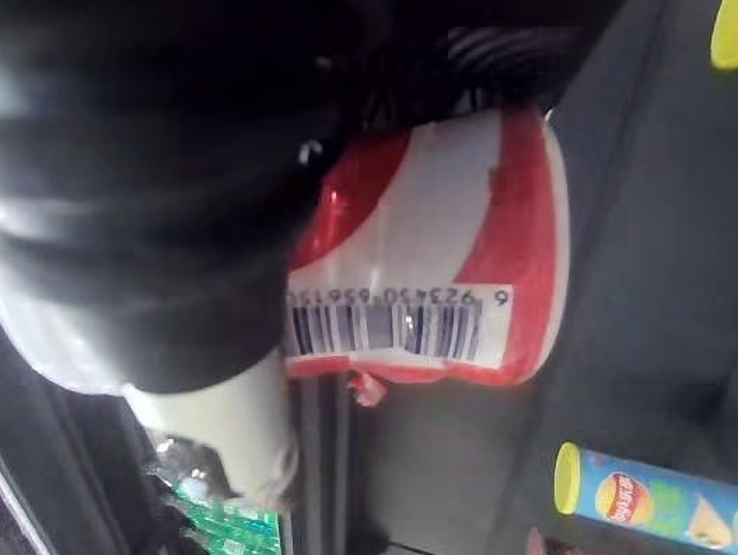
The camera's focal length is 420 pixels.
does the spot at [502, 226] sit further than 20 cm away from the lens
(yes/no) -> No
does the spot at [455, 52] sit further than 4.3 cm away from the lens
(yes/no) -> Yes
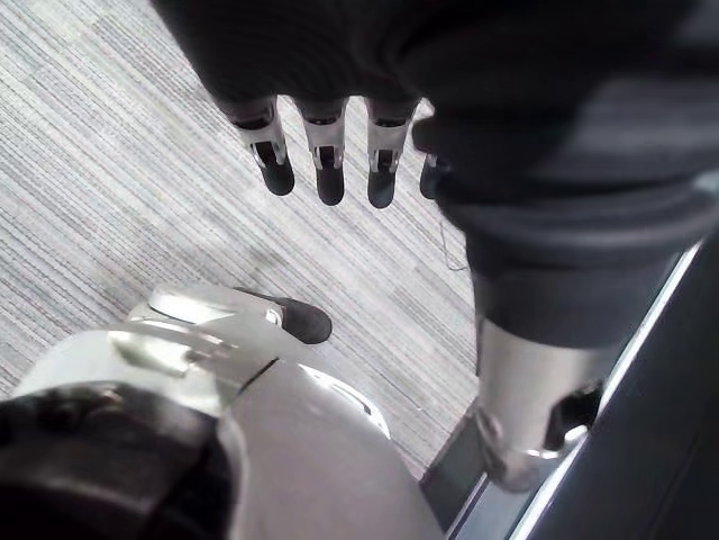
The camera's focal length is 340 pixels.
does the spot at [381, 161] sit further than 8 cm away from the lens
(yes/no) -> Yes
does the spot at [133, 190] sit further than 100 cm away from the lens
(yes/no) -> No
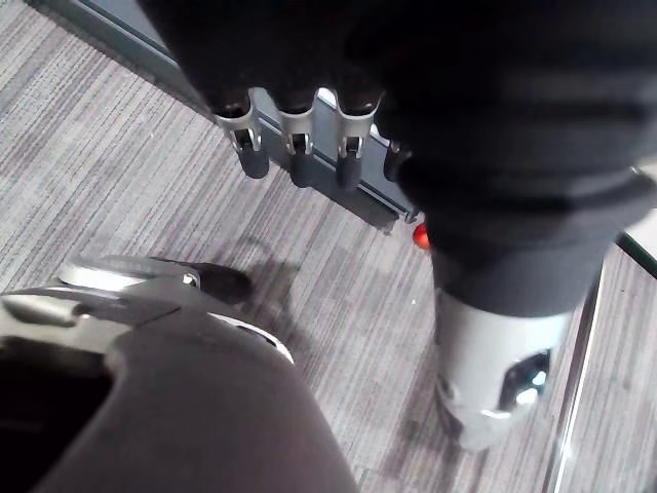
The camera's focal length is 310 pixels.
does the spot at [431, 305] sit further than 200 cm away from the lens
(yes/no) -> No
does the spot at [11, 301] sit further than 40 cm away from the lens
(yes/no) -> No
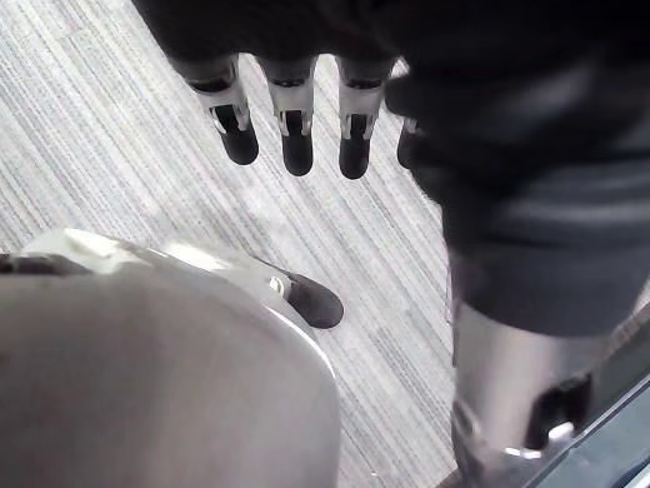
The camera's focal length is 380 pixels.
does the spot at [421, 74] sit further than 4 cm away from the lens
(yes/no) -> Yes
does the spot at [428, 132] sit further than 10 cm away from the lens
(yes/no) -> No
